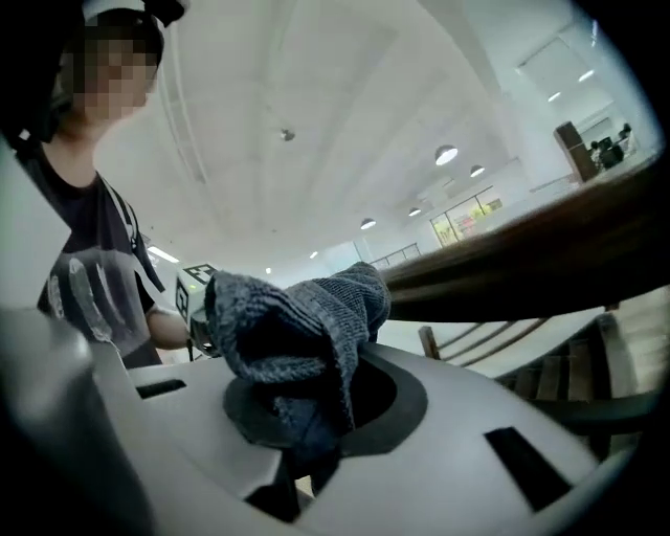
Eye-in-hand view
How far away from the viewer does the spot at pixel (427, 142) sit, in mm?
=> I'd estimate 3217 millimetres.
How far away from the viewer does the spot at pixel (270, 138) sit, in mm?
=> I'd estimate 2196 millimetres.
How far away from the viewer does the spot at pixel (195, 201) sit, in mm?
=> I'd estimate 2586 millimetres.
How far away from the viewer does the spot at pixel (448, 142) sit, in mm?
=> I'd estimate 3262 millimetres.
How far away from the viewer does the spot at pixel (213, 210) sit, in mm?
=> I'd estimate 3050 millimetres.
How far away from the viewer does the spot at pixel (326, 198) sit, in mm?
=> I'd estimate 4260 millimetres.
